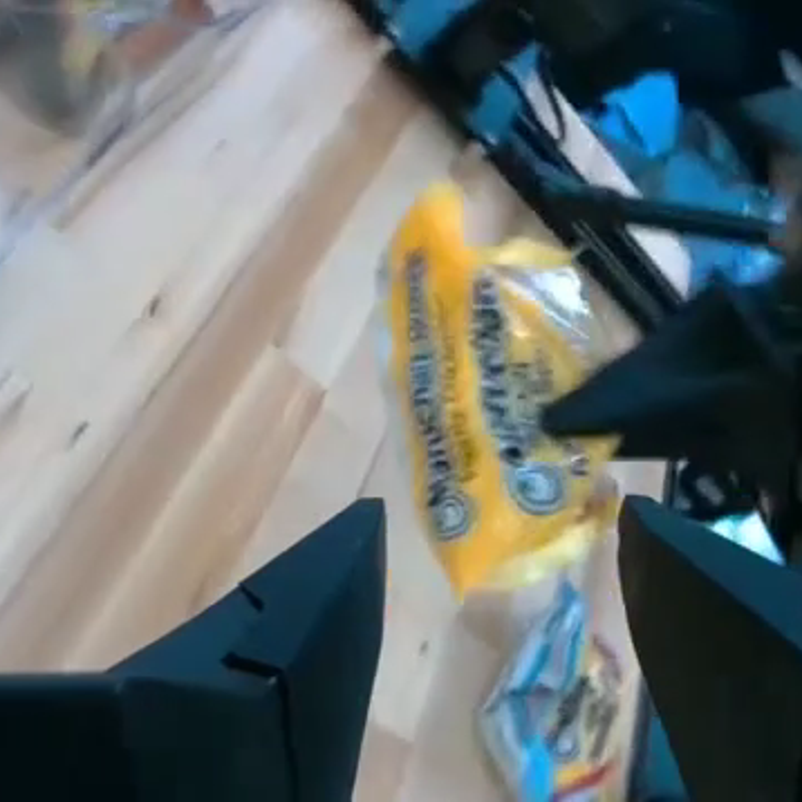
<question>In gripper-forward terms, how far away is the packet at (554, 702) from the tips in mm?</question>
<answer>233 mm</answer>
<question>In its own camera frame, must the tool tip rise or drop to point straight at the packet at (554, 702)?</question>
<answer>Down</answer>
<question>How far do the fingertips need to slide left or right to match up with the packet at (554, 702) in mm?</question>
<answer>Right: 57 mm</answer>
